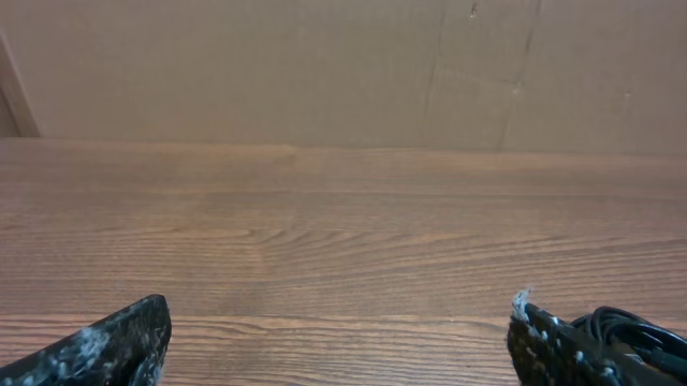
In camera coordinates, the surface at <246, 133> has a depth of 61.0 cm.
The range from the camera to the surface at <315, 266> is 35.2 cm.
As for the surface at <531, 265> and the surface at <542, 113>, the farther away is the surface at <542, 113>.
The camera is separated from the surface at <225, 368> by 25.4 cm.
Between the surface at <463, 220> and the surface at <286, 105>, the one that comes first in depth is the surface at <463, 220>.
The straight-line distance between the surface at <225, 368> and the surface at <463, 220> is 31.0 cm.
